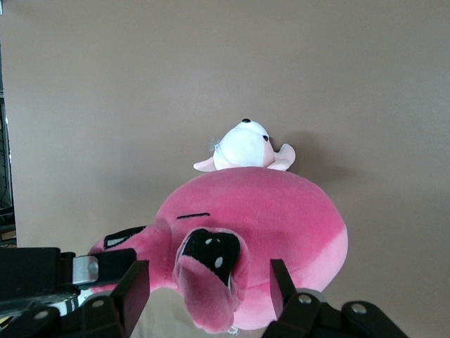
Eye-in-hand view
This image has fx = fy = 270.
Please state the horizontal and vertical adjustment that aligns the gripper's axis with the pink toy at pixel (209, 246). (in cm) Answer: right: 0.1, then up: 1.5
